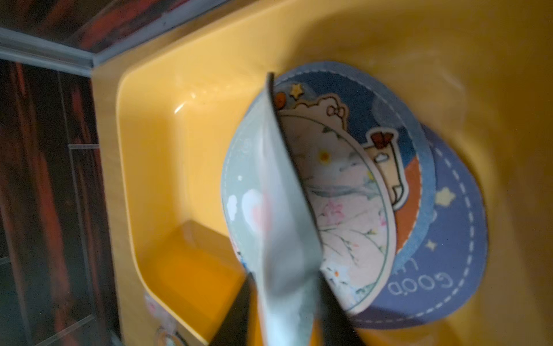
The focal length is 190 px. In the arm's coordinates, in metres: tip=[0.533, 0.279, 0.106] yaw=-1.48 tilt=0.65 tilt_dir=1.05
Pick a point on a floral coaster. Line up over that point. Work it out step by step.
Floral coaster: pixel (344, 210)
Where the gripper would land: (327, 230)
Error right in the picture ≈ 0.013 m
Error up in the picture ≈ 0.018 m
Picture right, in the arm's axes = (cos(yaw), sin(yaw)) = (cos(-1.48), sin(-1.48)) = (0.091, -0.996)
Picture up, in the arm's axes = (-sin(yaw), cos(yaw)) = (0.996, 0.091)
Move = error right × picture right + error up × picture up = 0.013 × (0.091, -0.996) + 0.018 × (0.996, 0.091) = (0.019, -0.011) m
Goal = tip + move = (0.533, 0.279) + (0.019, -0.011) = (0.552, 0.268) m
Distance to move = √(0.019² + (-0.011)²) = 0.022 m
Lined up before the move (within 0.02 m)? 0.022 ≥ 0.02, so no
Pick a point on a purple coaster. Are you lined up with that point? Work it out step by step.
Purple coaster: pixel (448, 240)
Where the gripper would land: (327, 230)
Error right in the picture ≈ 0.076 m
Error up in the picture ≈ 0.007 m (measured in the arm's xy plane; from this camera angle, the point appears below the landing spot)
Picture right, in the arm's axes = (cos(yaw), sin(yaw)) = (cos(-1.48), sin(-1.48)) = (0.091, -0.996)
Picture up, in the arm's axes = (-sin(yaw), cos(yaw)) = (0.996, 0.091)
Move = error right × picture right + error up × picture up = 0.076 × (0.091, -0.996) + 0.007 × (0.996, 0.091) = (0.014, -0.075) m
Goal = tip + move = (0.533, 0.279) + (0.014, -0.075) = (0.547, 0.204) m
Distance to move = √(0.014² + (-0.075)²) = 0.076 m
Lined up (within 0.02 m)? 0.076 ≥ 0.02, so no
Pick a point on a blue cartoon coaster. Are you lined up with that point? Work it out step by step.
Blue cartoon coaster: pixel (377, 102)
Where the gripper would land: (327, 230)
Error right in the picture ≈ 0.032 m
Error up in the picture ≈ 0.093 m
Picture right, in the arm's axes = (cos(yaw), sin(yaw)) = (cos(-1.48), sin(-1.48)) = (0.091, -0.996)
Picture up, in the arm's axes = (-sin(yaw), cos(yaw)) = (0.996, 0.091)
Move = error right × picture right + error up × picture up = 0.032 × (0.091, -0.996) + 0.093 × (0.996, 0.091) = (0.096, -0.023) m
Goal = tip + move = (0.533, 0.279) + (0.096, -0.023) = (0.629, 0.256) m
Distance to move = √(0.096² + (-0.023)²) = 0.099 m
Lined up (within 0.02 m)? 0.099 ≥ 0.02, so no
